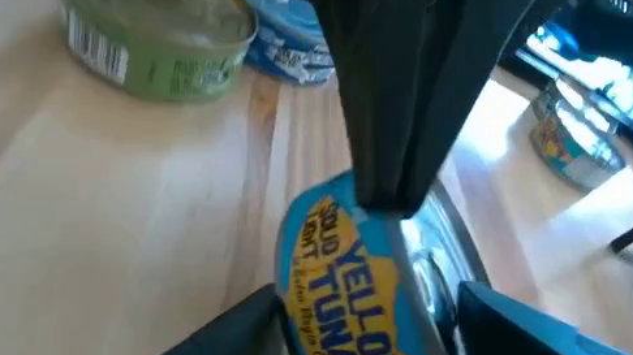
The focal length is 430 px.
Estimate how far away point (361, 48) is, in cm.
8.4
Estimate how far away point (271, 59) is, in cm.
24.1
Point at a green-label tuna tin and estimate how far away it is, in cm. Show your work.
Location: (163, 42)
Edges: (69, 46), (246, 46)
Apparent size = 246 - 69 = 177 px
True size ≈ 7.5 cm
Distance from the camera = focal length * true size / apparent size = 430 * 7.5 / 177 = 18.2 cm
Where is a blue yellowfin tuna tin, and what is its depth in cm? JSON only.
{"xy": [371, 269], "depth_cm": 8.0}
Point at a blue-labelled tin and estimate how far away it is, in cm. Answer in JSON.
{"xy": [291, 56], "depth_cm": 24.0}
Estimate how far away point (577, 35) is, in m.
0.142
